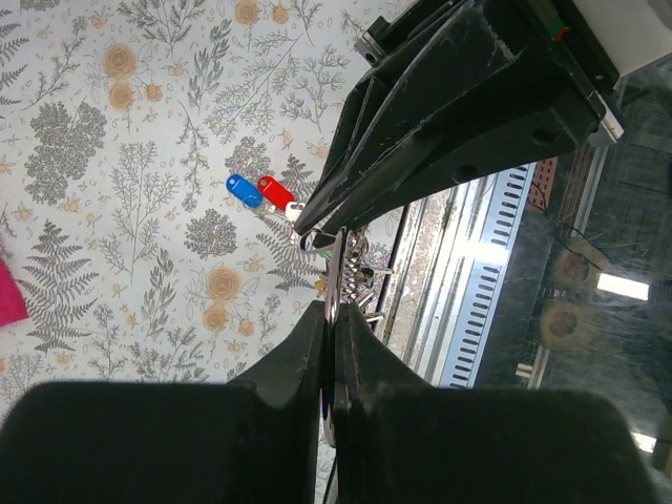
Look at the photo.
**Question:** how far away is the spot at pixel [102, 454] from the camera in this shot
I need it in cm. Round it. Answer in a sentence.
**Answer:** Measured from the camera, the spot at pixel [102, 454] is 3 centimeters away.

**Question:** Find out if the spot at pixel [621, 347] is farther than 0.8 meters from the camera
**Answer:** No

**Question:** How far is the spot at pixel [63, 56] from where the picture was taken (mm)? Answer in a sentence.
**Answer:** The spot at pixel [63, 56] has a depth from the camera of 475 millimeters.

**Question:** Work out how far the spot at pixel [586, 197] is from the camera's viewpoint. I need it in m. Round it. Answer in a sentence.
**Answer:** The spot at pixel [586, 197] lies at roughly 0.48 meters from the camera.

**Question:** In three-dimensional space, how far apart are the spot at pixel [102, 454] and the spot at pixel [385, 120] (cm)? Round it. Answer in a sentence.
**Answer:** The 3D distance between the spot at pixel [102, 454] and the spot at pixel [385, 120] comes to 15 centimeters.

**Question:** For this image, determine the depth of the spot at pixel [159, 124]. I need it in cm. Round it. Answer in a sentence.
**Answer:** The spot at pixel [159, 124] has a depth from the camera of 48 centimeters.

